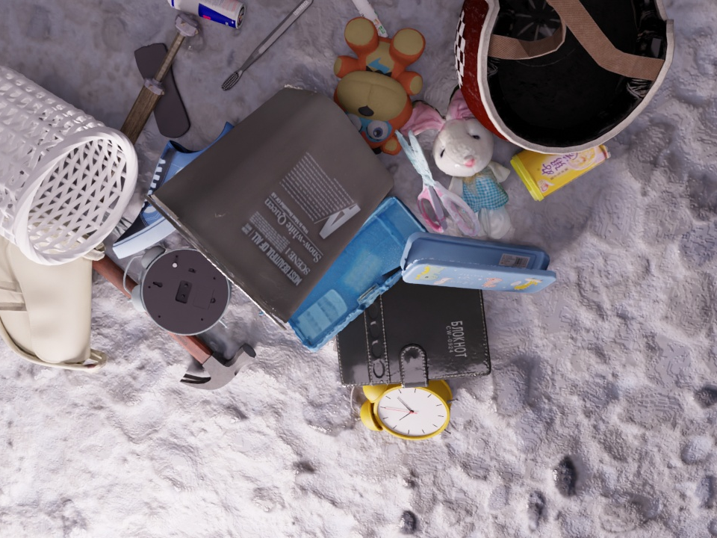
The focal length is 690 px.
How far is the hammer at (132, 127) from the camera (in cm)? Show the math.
Opposite edges: (186, 13), (115, 239)
Physical span across the view ≈ 31.8 cm
Span in pixels = √((186 − 115)² + (239 − 13)²) = 237 px
Distance from the camera = focal length × physical span / span in pixels = 690 × 31.8 / 237 = 92.6 cm
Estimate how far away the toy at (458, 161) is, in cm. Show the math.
Opposite edges: (456, 90), (501, 240)
Physical span across the view ≈ 19.7 cm
Span in pixels = √((501 − 456)² + (240 − 90)²) = 157 px
Distance from the camera = focal length × physical span / span in pixels = 690 × 19.7 / 157 = 86.6 cm
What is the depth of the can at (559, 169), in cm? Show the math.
Opposite edges: (529, 192), (605, 146)
Physical span across the view ≈ 11.2 cm
Span in pixels = √((605 − 529)² + (192 − 146)²) = 89 px
Distance from the camera = focal length × physical span / span in pixels = 690 × 11.2 / 89 = 86.8 cm
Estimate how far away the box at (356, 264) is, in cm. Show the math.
Opposite edges: (412, 213), (305, 346)
Physical span across the view ≈ 22.4 cm
Span in pixels = √((412 − 305)² + (346 − 213)²) = 171 px
Distance from the camera = focal length × physical span / span in pixels = 690 × 22.4 / 171 = 90.4 cm
